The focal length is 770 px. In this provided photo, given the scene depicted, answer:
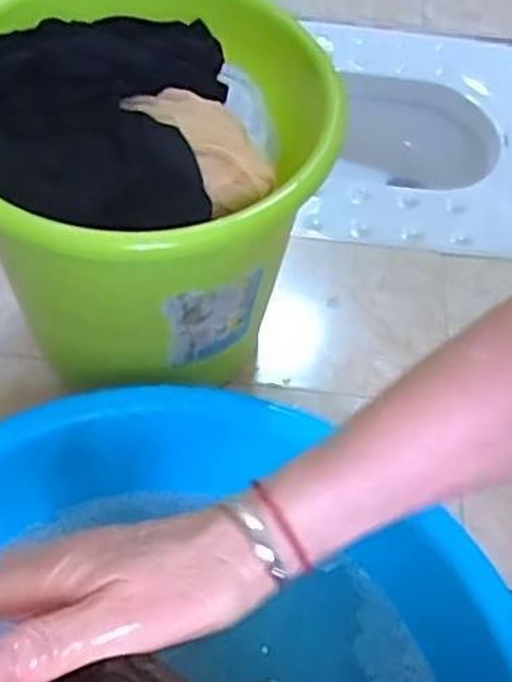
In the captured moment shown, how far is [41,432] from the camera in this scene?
57.2cm

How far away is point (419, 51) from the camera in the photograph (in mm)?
1092

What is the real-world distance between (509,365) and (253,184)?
300mm

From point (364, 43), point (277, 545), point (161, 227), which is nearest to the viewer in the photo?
point (277, 545)

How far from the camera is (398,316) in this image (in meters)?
0.824

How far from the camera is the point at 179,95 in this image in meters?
0.585

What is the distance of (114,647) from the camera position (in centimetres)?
28.5

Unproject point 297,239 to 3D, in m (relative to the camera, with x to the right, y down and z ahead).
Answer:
(0.047, -0.118, 0.885)

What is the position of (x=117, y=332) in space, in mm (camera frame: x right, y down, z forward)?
(-112, -7, 619)

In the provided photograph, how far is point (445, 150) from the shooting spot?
1.112m

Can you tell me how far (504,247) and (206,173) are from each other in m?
0.559

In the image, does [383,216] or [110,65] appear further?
[383,216]

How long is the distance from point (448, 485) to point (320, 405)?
18.53 inches

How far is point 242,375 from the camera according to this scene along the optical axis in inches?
32.15

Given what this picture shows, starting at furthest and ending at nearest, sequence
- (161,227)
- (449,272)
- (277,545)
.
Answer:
1. (449,272)
2. (161,227)
3. (277,545)

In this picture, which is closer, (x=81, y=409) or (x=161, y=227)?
(x=161, y=227)

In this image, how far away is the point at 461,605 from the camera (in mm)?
558

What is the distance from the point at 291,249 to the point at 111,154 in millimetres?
377

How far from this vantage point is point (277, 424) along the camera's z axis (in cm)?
57.7

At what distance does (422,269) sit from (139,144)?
0.448 m

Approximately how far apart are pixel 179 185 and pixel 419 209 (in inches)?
19.77

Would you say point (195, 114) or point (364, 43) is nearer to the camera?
point (195, 114)

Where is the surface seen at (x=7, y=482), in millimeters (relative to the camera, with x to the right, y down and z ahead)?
(-191, 108, 592)
